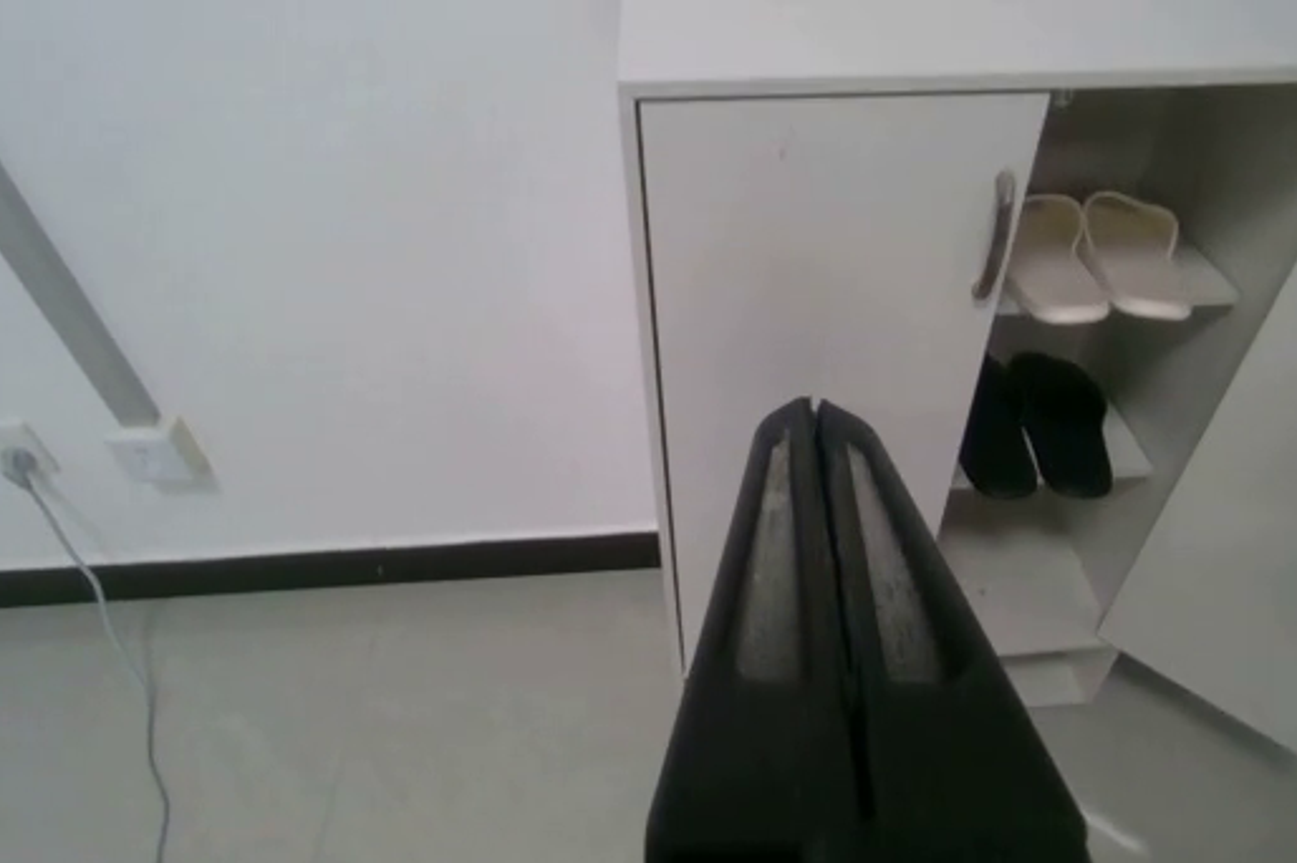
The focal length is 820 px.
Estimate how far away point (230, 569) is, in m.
1.262
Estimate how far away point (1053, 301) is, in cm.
74.3
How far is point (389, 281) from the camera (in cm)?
95.6
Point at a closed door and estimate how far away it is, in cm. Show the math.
Location: (826, 304)
Edge pixels: (651, 382), (976, 370)
Apparent size = sqrt((976 - 651)^2 + (382 - 370)^2) = 325 px
Real size ≈ 28.1 cm
Depth = focal length * real size / apparent size = 820 * 28.1 / 325 = 70.9 cm
